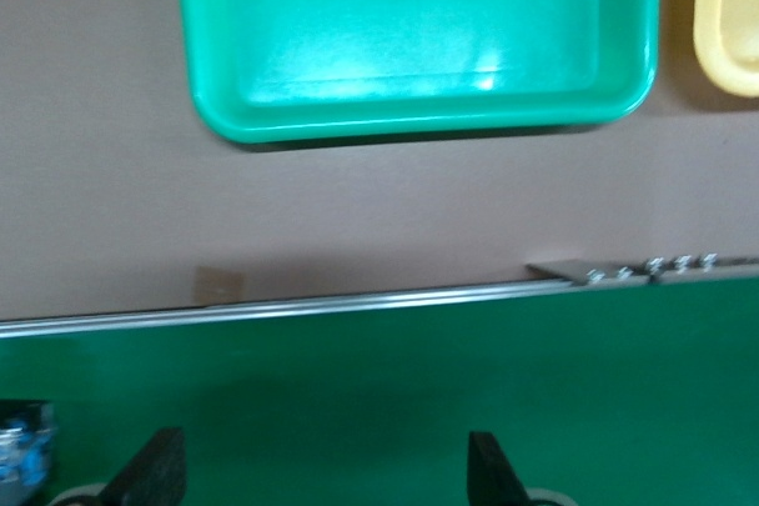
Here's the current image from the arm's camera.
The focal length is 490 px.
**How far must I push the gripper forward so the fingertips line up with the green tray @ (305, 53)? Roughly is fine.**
Still 5 inches.

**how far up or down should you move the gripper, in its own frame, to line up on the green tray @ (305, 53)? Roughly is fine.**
I'd say 7 inches up.

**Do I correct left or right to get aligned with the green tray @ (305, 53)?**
My answer: left.

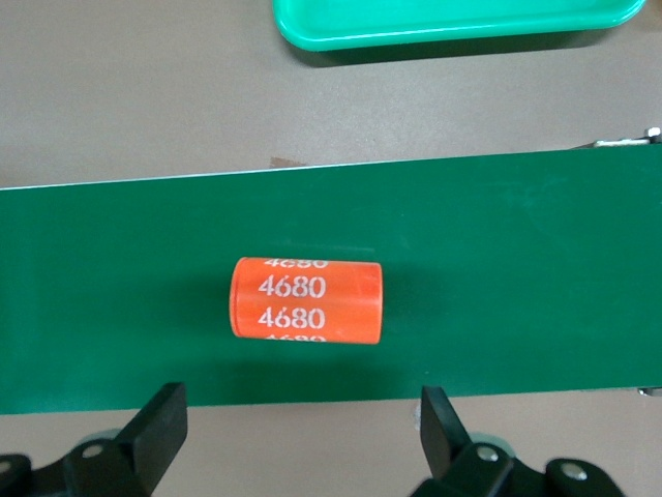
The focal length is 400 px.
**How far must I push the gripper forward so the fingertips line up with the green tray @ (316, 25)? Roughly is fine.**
Still 6 inches.

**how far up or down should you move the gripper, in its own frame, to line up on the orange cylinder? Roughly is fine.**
I'd say 1 inch up.

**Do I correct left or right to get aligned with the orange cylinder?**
My answer: left.

